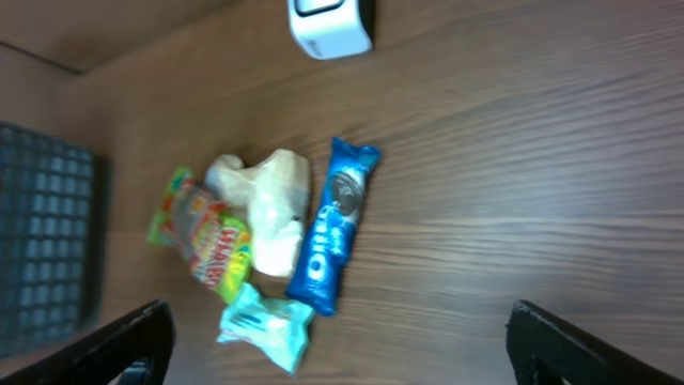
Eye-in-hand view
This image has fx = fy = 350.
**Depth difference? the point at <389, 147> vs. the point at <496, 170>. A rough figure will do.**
60 millimetres

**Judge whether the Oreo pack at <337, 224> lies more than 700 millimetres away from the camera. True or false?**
False

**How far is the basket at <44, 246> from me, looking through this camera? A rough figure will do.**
561 millimetres

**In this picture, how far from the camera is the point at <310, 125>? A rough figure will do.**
458 millimetres

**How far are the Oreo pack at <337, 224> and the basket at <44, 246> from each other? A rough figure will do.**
515 millimetres

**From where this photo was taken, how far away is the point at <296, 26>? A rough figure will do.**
413 millimetres

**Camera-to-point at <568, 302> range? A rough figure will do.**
296 millimetres

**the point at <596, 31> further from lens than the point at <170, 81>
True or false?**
False

